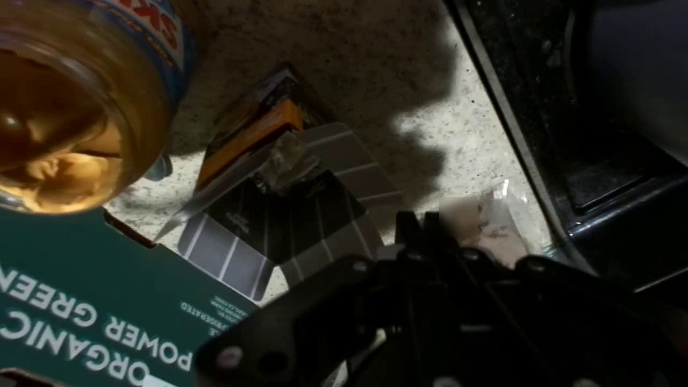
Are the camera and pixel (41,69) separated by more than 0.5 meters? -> No
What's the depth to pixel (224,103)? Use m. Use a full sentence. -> Pixel (224,103) lies at roughly 0.350 meters from the camera.
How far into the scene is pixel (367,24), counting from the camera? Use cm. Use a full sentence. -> The range from the camera to pixel (367,24) is 32.6 centimeters.
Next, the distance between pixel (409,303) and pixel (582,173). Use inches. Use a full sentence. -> The direct distance between pixel (409,303) and pixel (582,173) works out to 15.0 inches.
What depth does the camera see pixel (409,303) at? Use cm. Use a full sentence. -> Looking through the camera, pixel (409,303) is about 9.6 centimeters away.
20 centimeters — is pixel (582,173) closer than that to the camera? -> No
